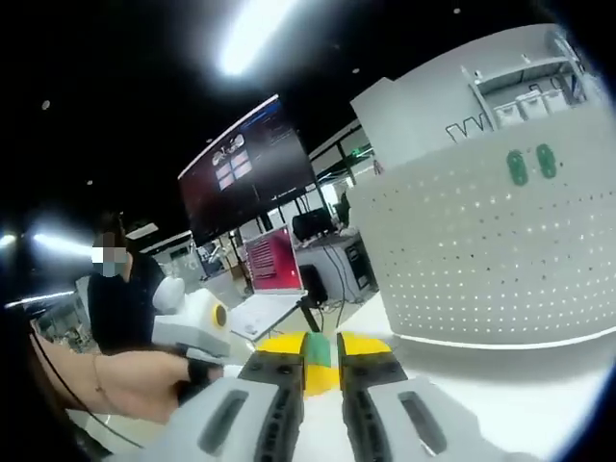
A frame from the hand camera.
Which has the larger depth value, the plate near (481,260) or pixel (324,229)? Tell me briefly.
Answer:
pixel (324,229)
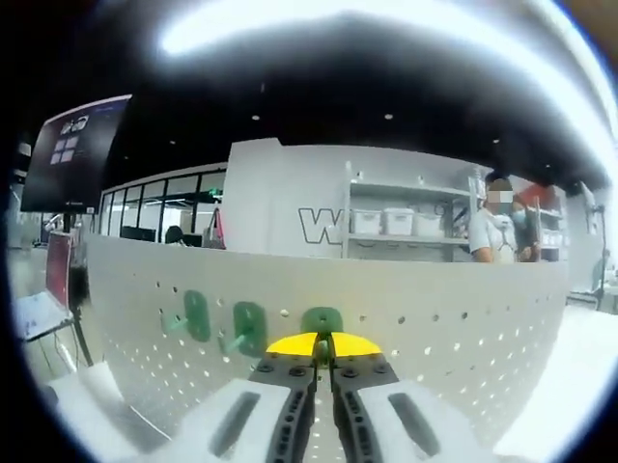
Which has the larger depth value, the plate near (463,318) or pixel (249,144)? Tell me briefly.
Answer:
pixel (249,144)
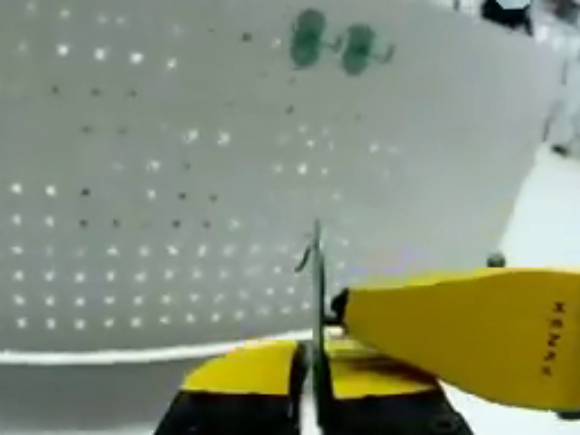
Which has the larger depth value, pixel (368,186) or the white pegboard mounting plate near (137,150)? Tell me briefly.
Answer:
pixel (368,186)
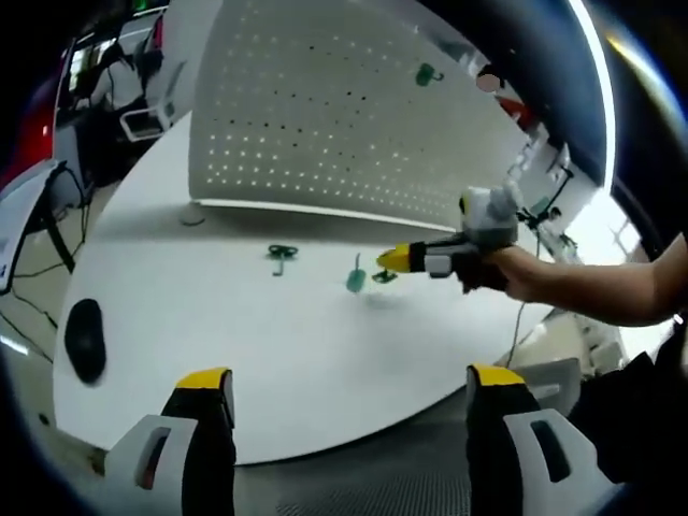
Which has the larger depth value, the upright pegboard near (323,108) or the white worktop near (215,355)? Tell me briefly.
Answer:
the upright pegboard
